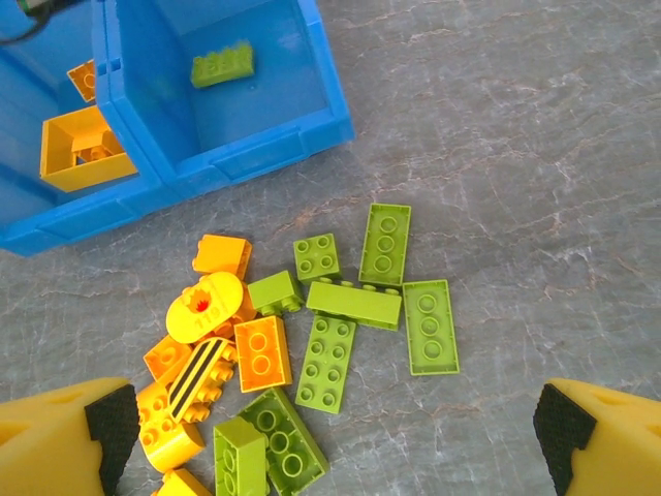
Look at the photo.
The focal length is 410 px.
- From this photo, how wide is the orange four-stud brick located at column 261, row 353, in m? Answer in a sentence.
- The span of the orange four-stud brick located at column 261, row 353 from edge to edge is 0.036 m.
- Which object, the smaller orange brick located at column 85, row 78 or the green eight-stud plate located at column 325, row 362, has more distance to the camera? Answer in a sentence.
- Seen from the camera, of the smaller orange brick located at column 85, row 78 and the green eight-stud plate located at column 325, row 362 the further one is the smaller orange brick.
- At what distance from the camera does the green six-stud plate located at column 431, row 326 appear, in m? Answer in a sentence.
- The green six-stud plate located at column 431, row 326 lies at roughly 0.282 m from the camera.
